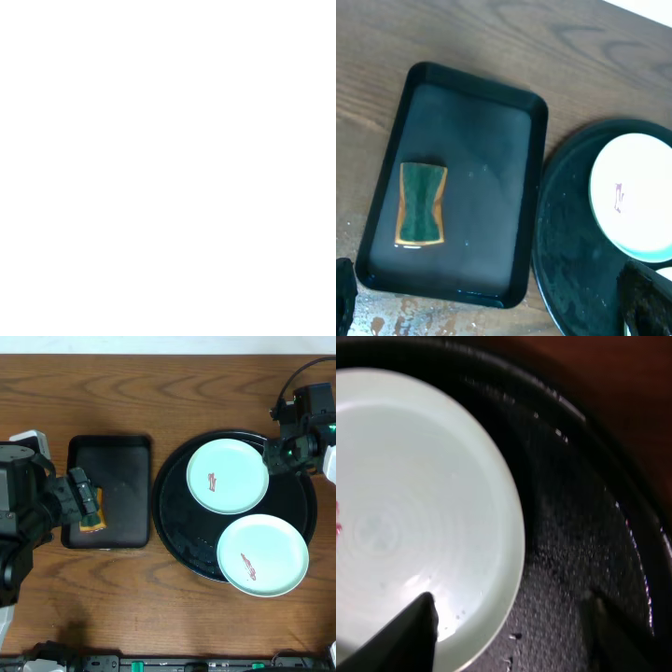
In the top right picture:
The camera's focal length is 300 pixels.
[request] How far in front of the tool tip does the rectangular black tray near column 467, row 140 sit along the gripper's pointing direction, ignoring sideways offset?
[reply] Close to 313 millimeters.
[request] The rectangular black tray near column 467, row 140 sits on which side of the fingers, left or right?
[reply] That's left.
